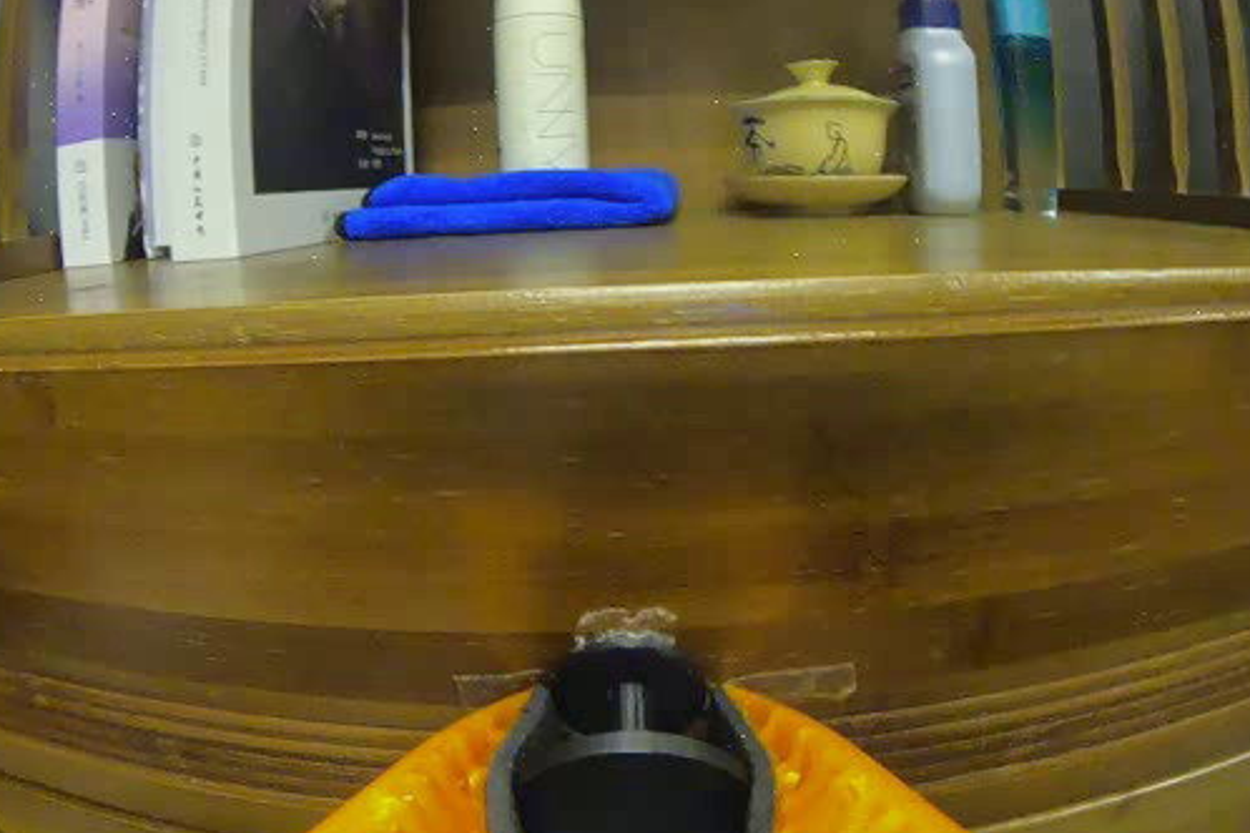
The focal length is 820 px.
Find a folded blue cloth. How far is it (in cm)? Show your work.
Pixel: (513, 201)
Endpoints: (356, 209), (680, 194)
Apparent size = √((680 - 356)² + (209 - 194)²) = 324 px
Actual size ≈ 13.5 cm
Distance = focal length × actual size / apparent size = 820 × 13.5 / 324 = 34.2 cm
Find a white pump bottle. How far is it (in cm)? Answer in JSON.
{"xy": [540, 41], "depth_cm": 34.8}
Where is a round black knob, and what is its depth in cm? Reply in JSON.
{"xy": [628, 781], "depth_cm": 10.8}
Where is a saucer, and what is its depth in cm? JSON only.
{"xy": [819, 196], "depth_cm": 35.2}
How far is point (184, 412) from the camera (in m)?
0.135
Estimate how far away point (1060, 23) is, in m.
0.413
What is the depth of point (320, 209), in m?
0.329
